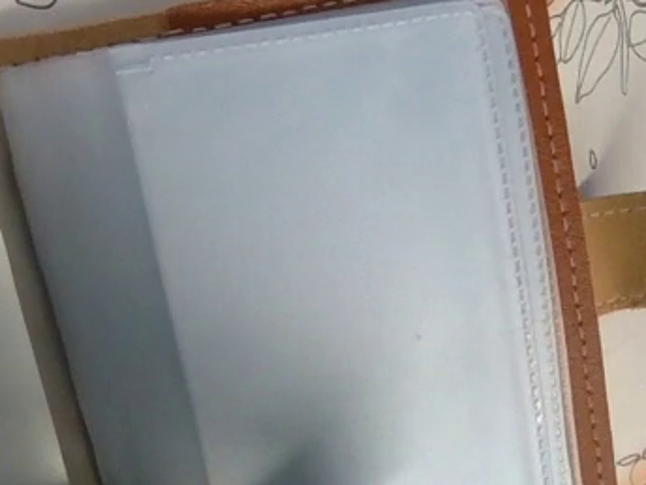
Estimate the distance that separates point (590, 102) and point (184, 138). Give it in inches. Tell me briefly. roughly 3.6 inches
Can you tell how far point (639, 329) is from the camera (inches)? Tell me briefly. Approximately 6.3 inches.
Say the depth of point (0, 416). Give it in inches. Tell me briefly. Roughly 3.3 inches.
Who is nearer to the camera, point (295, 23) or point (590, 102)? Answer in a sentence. Point (295, 23) is nearer.
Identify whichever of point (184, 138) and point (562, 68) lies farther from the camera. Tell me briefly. Point (562, 68), I'd say.
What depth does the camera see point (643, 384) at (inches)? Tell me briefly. Close to 6.4 inches.
